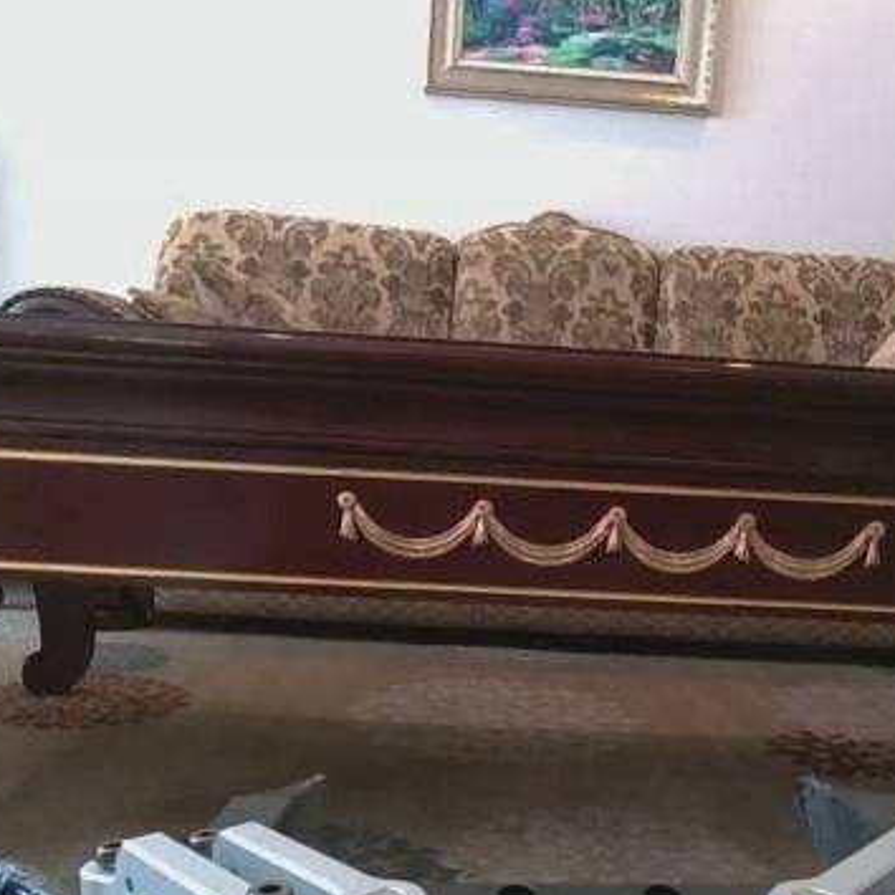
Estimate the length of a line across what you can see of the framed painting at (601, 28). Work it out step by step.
True size ≈ 77.6 cm
Opposite edges: (432, 18), (714, 36)
Size in pixels = √((714 - 432)² + (36 - 18)²) = 283 px
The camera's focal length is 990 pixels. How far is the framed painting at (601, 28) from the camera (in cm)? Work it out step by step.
Depth = focal length · true size / size in pixels = 990 · 77.6 / 283 = 271.5 cm
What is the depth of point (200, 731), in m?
1.386
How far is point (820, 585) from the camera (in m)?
0.834
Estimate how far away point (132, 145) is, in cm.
270.9
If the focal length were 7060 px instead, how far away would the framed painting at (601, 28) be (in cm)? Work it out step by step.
Depth = focal length · true size / size in pixels = 7060 · 77.6 / 283 = 1935.9 cm
